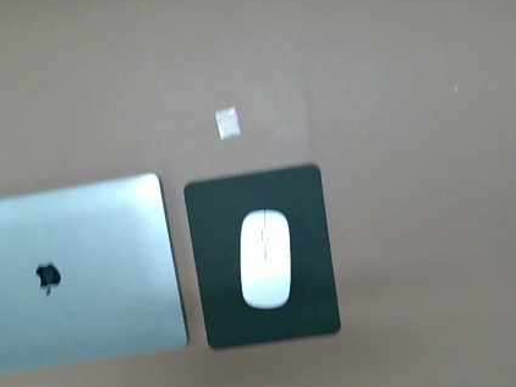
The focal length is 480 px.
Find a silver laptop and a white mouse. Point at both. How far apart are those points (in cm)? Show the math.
Silver laptop: pixel (53, 277), depth ≈ 57.6 cm
White mouse: pixel (264, 245), depth ≈ 55.0 cm
Difference in the image plane ≈ 25.9 cm
Depth difference = 57.6 - 55.0 = 2.6 cm
Total distance = √(difference in the image plane² + depth difference²) = √(25.9² + 2.6²) = 26.0 cm
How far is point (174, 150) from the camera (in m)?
0.565
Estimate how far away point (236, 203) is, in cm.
56.7
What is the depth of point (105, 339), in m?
0.581
